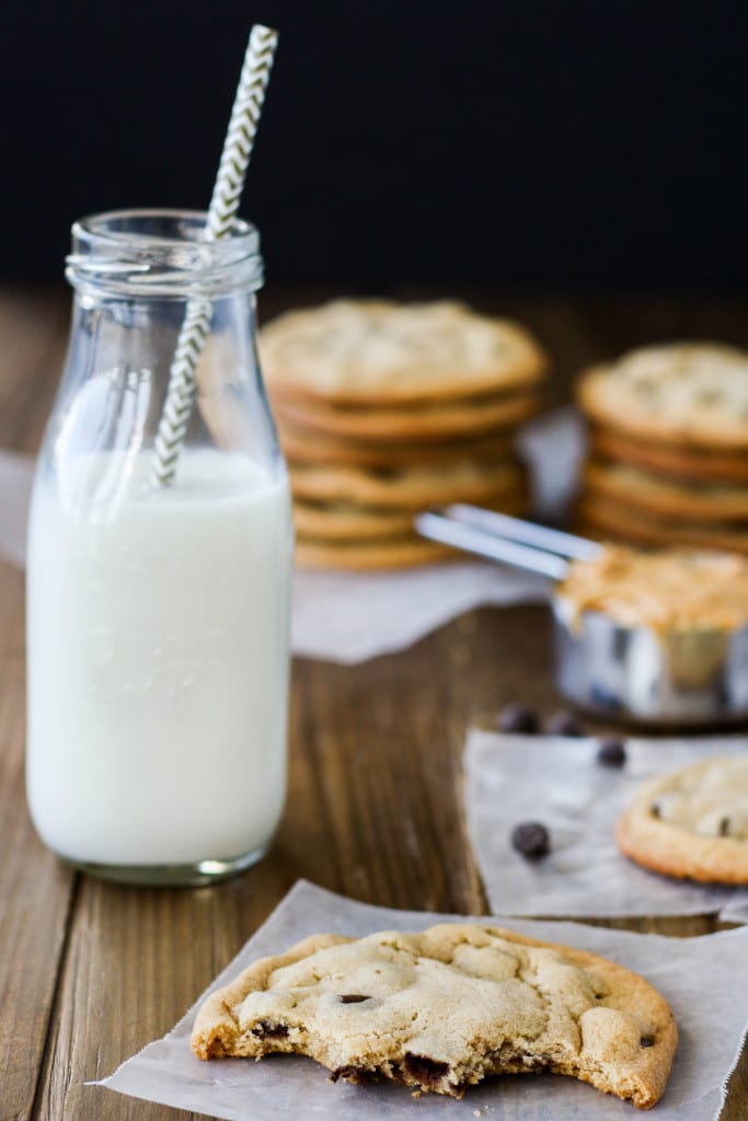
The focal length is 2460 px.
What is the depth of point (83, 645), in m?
0.54
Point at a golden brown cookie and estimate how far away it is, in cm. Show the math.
Location: (448, 1012)
Endpoints: (205, 1001), (672, 1025)
Size in the image = sqrt((672 - 205)**2 + (1025 - 1001)**2) = 468 px
Physical size ~ 9.2 cm
Distance = focal length * physical size / size in the image = 2460 * 9.2 / 468 = 48.4 cm
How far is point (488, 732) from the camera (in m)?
0.65
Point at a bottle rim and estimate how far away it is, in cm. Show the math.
Location: (161, 254)
Endpoints: (72, 250), (261, 259)
Size in the image = sqrt((261 - 72)**2 + (259 - 250)**2) = 189 px
Physical size ~ 4.1 cm
Distance = focal length * physical size / size in the image = 2460 * 4.1 / 189 = 53.4 cm
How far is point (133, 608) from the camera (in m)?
0.54
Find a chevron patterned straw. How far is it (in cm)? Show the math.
Location: (213, 232)
Endpoints: (158, 484), (266, 27)
Size in the image = sqrt((266 - 158)**2 + (484 - 27)**2) = 470 px
Physical size ~ 10.0 cm
Distance = focal length * physical size / size in the image = 2460 * 10.0 / 470 = 52.3 cm
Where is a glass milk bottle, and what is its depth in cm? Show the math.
Location: (161, 569)
Endpoints: (156, 878), (161, 211)
Size in the image = sqrt((161 - 156)**2 + (878 - 211)**2) = 667 px
Physical size ~ 14.7 cm
Distance = focal length * physical size / size in the image = 2460 * 14.7 / 667 = 54.2 cm
